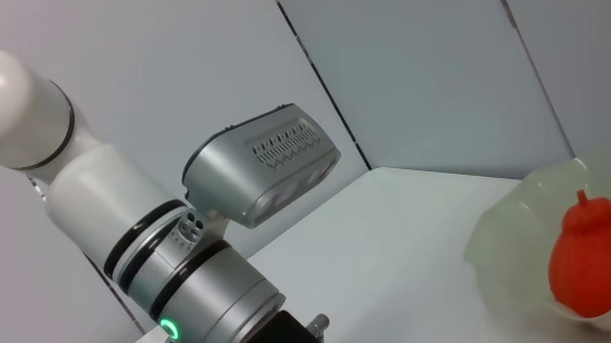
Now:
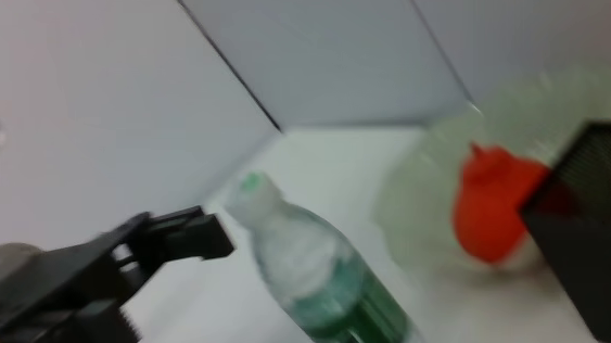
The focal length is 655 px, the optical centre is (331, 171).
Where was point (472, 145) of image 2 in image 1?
[578, 193]
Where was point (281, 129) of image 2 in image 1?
[371, 168]
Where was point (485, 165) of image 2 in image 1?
[590, 213]
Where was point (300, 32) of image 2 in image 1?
[406, 72]
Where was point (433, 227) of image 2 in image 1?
[526, 274]
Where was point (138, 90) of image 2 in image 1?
[243, 113]
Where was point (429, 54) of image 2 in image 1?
[536, 105]
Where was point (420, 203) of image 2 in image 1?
[514, 249]
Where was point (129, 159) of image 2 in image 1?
hidden
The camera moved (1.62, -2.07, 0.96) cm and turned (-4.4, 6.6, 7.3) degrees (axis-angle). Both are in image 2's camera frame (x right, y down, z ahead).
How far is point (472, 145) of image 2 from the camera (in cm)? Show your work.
In image 1: (578, 193)
Lens distortion: small
With the camera's turn undone = (578, 193) rotated by (4.4, -6.6, -7.3) degrees = (493, 117)
Shift in y = 117 - 145 = -28 px
Pixels from centre = 117 - 171 = -54 px
Depth = (focal length * move down - pixels from centre * move ahead) / shift = (655 * (-2.07) - (-54) * 0.96) / (-28) = (-1355.85 - (-51.84)) / (-28) = -1304.01 / (-28) = 46.6 cm
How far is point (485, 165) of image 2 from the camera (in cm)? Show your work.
In image 1: (590, 213)
Lens distortion: small
With the camera's turn undone = (590, 213) rotated by (4.4, -6.6, -7.3) degrees = (506, 135)
Shift in y = 135 - 165 = -30 px
Pixels from centre = 135 - 171 = -36 px
Depth = (focal length * move down - pixels from centre * move ahead) / shift = (655 * (-2.07) - (-36) * 0.96) / (-30) = (-1355.85 - (-34.56)) / (-30) = -1321.29 / (-30) = 44.0 cm
